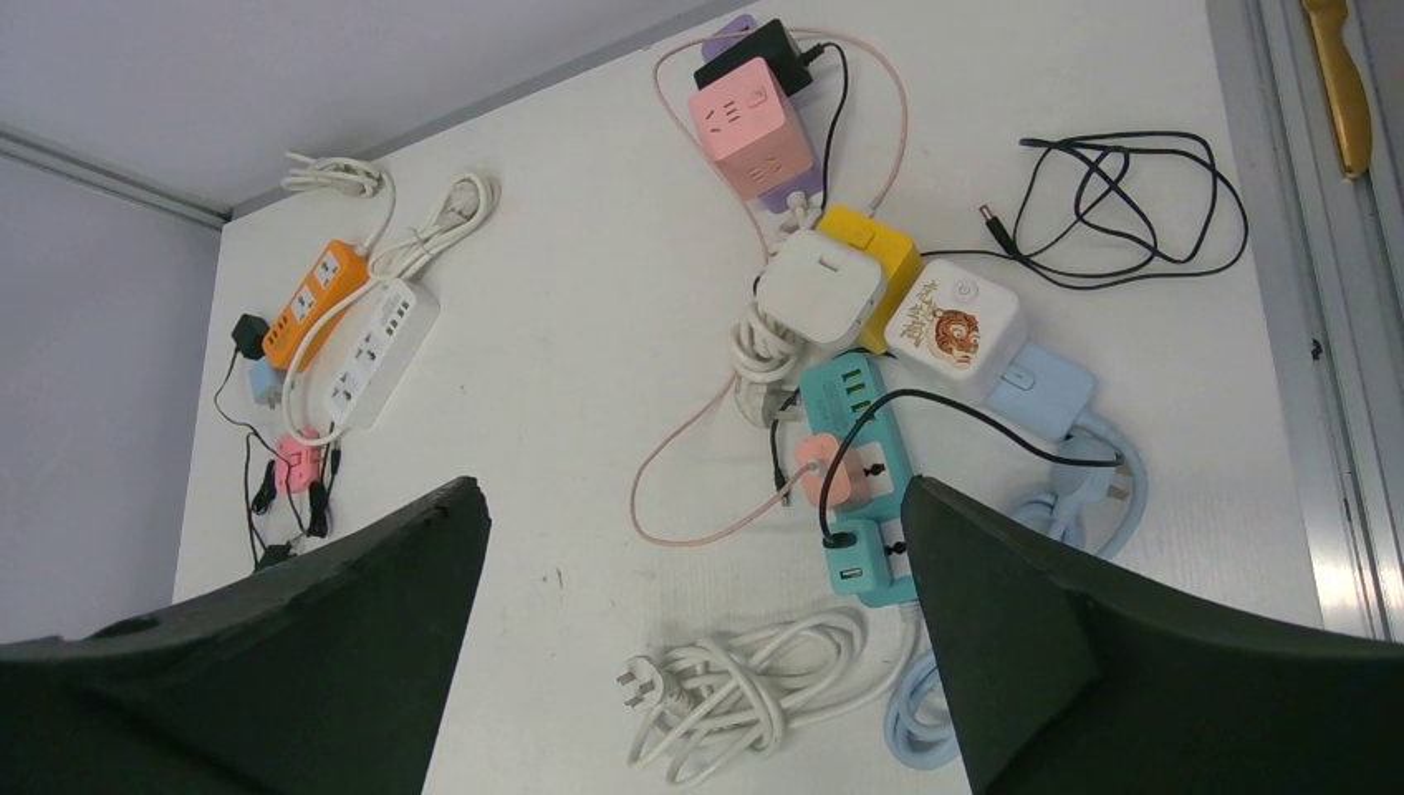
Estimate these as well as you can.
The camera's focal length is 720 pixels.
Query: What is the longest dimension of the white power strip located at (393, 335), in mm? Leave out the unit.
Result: 162
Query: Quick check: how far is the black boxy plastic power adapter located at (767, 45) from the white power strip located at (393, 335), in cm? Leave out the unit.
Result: 44.3
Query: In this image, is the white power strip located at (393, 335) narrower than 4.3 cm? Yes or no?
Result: no
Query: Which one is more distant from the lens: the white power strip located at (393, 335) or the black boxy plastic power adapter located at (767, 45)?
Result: white power strip
